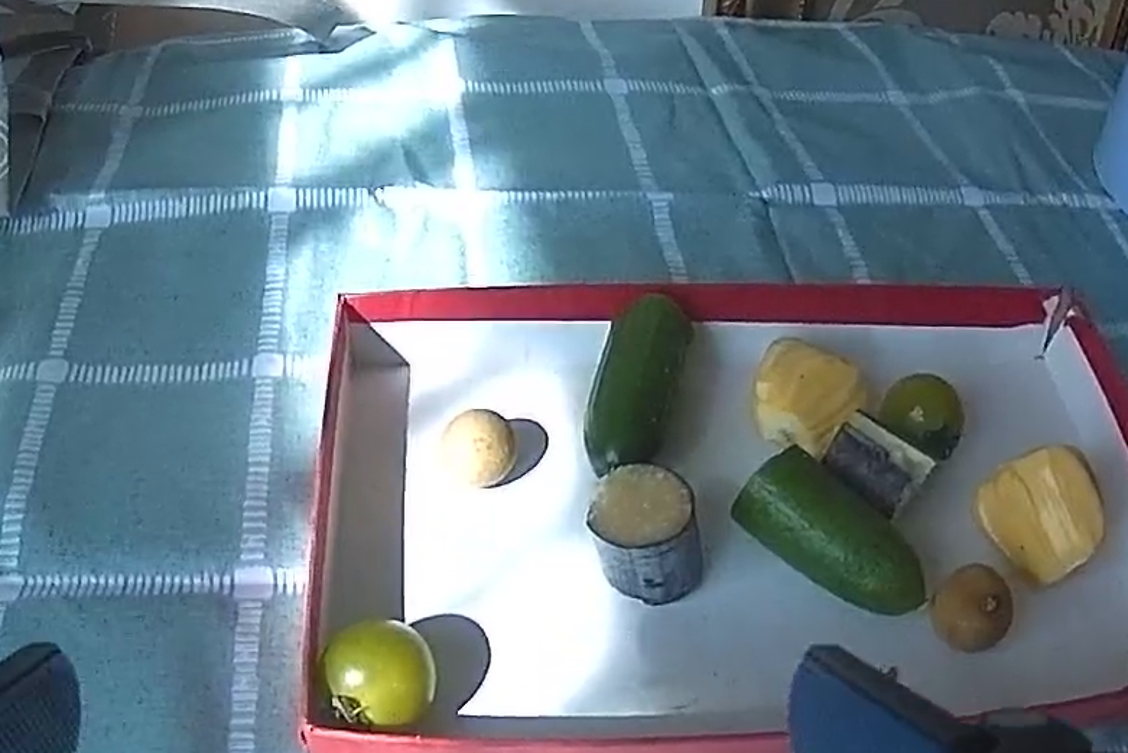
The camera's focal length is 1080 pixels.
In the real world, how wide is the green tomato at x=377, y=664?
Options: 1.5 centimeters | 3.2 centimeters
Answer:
3.2 centimeters
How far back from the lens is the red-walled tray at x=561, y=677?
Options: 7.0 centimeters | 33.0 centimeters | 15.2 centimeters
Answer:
33.0 centimeters
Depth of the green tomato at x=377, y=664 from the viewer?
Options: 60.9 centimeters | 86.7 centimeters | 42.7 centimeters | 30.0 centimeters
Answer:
30.0 centimeters
